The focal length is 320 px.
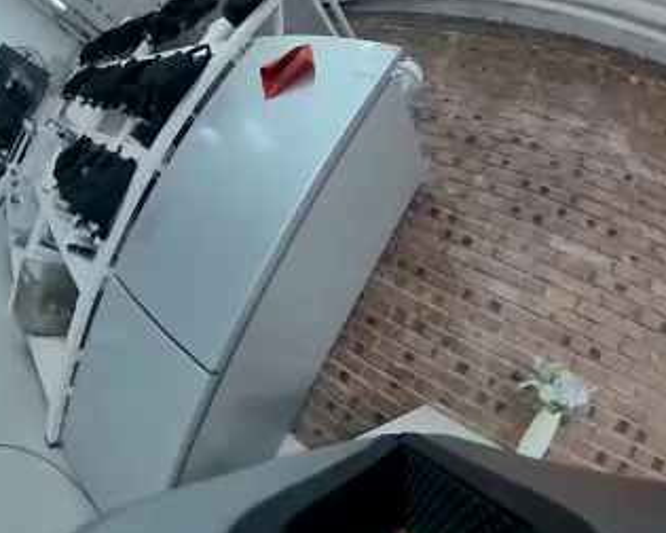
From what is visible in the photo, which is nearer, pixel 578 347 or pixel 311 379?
pixel 578 347

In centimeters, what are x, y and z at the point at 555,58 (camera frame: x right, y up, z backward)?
(100.1, 101.1, -112.1)

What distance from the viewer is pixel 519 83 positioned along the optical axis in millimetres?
1169

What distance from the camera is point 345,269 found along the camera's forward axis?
980 millimetres

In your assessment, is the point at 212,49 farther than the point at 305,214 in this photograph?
Yes

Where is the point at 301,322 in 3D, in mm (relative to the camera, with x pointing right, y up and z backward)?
(-91, -157, -895)

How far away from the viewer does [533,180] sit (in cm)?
103.0

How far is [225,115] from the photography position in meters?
0.868

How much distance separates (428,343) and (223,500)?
1.067 metres

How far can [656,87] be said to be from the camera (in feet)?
2.809

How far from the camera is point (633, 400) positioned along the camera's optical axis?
2.228ft

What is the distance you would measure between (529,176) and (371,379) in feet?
3.210

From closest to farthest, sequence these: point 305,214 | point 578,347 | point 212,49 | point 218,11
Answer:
point 305,214
point 578,347
point 212,49
point 218,11

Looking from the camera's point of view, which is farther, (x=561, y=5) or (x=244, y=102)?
(x=561, y=5)

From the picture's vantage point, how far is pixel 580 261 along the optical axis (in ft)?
2.886

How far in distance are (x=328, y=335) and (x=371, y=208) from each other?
1.481 feet

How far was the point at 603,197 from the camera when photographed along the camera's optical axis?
88.7 cm

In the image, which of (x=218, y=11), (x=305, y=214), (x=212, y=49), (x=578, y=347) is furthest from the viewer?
(x=218, y=11)

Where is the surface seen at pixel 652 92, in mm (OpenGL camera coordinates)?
(1345, 798, -863)

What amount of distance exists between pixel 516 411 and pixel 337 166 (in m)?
0.914

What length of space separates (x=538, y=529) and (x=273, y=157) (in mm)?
774

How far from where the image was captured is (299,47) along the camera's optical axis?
2.597 feet

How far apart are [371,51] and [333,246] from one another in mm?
509
